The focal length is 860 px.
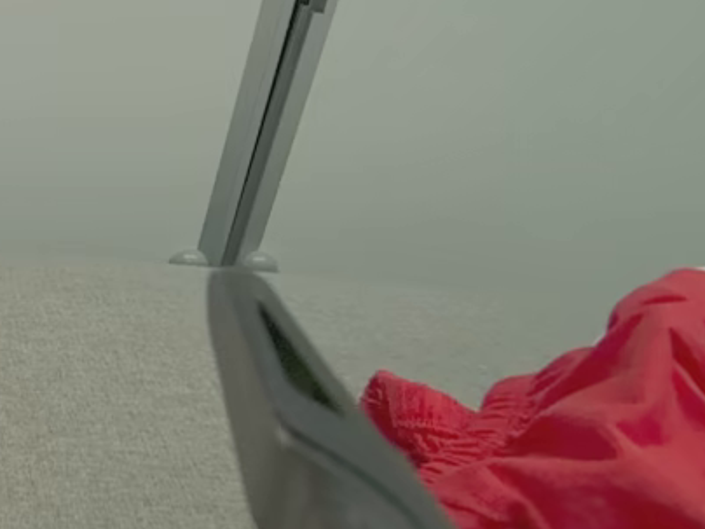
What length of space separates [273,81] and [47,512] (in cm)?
54.3

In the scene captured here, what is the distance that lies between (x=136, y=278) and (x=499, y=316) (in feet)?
0.686

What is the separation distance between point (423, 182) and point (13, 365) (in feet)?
1.937

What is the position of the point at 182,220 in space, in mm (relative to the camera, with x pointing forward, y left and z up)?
(766, 148, 39)

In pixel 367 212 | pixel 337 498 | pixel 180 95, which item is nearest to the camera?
pixel 337 498

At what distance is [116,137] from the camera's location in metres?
0.700

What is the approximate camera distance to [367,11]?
759 mm

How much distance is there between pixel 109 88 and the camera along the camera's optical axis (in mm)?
676

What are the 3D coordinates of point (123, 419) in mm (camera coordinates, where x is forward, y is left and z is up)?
(315, 83, -59)

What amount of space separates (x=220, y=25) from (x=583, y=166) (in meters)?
0.406

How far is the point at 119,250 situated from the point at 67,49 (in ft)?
0.628

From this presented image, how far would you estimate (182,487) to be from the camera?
0.292 m

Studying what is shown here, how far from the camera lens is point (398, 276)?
2.997ft

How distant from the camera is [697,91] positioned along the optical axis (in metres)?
0.945

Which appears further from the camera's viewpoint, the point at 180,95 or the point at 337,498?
the point at 180,95

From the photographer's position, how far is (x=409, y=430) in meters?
0.319

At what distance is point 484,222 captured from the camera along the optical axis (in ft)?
3.026

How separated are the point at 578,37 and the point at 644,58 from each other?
7.7 centimetres

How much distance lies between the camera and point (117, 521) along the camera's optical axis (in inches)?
10.52

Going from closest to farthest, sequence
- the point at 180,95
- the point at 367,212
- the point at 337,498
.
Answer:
the point at 337,498
the point at 180,95
the point at 367,212

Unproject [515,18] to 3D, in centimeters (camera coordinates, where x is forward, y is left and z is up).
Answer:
(82.3, -13.4, 21.5)
